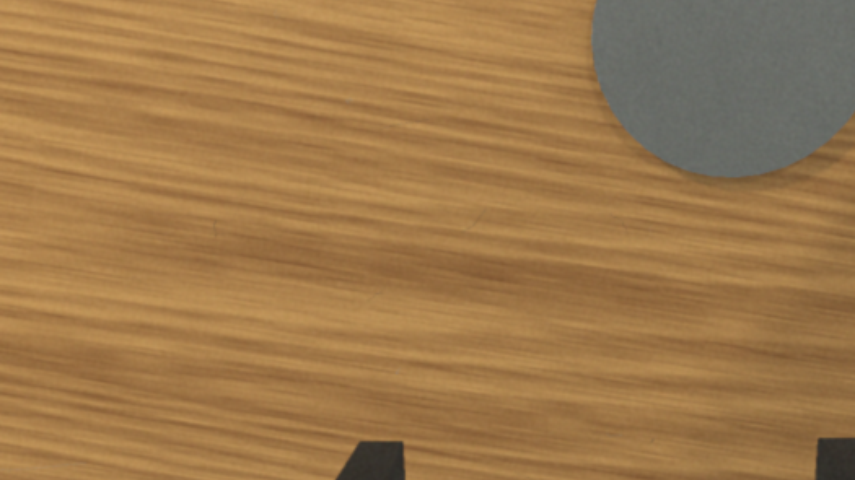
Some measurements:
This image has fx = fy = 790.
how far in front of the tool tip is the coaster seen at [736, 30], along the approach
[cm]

11.7 centimetres.

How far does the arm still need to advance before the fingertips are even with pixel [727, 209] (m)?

0.120 metres.

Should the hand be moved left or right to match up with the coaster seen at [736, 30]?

Right.

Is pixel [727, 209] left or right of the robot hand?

Right.

